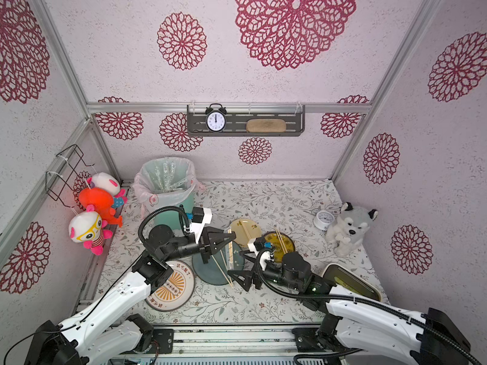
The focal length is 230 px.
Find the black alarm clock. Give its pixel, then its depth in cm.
(215, 114), 90.7 cm
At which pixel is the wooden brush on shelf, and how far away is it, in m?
(253, 125), 0.925 m
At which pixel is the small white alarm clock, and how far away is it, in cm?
(323, 220), 102.9 cm
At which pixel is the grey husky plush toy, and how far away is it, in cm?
(346, 234), 86.2 cm
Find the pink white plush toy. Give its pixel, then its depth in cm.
(100, 179), 95.6 cm
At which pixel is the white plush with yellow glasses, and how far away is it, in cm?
(87, 227), 80.7 cm
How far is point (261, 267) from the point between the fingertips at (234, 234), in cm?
12.9
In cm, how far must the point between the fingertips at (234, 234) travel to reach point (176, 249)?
16.2
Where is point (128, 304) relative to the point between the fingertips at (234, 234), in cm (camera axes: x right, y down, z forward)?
-24.6, 13.9, -11.9
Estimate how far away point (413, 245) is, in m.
0.786
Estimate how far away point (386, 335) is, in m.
0.541
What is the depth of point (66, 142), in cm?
84.9
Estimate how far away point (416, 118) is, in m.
0.772
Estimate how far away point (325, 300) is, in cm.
55.6
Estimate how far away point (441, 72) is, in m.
0.682
